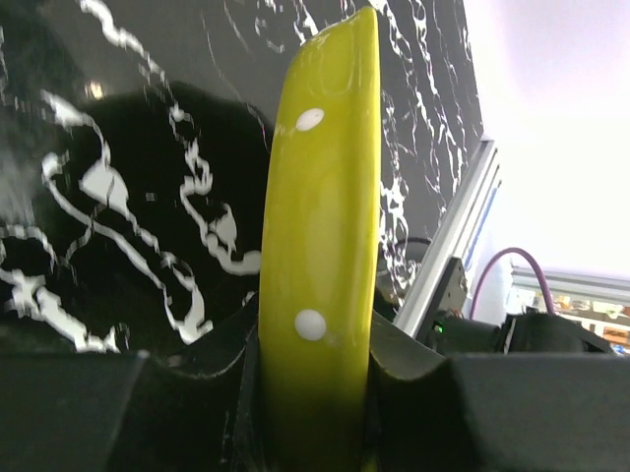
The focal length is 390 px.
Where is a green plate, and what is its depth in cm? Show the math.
Location: (321, 245)
Edges: (262, 235), (378, 242)
Size in pixels = √((378 - 262)² + (242 - 235)²) = 116 px
Real size ≈ 2.5 cm
Depth = focal length · real size / size in pixels = 390 · 2.5 / 116 = 8.4 cm
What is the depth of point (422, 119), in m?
0.367
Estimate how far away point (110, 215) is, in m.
0.153
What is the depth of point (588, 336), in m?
0.334
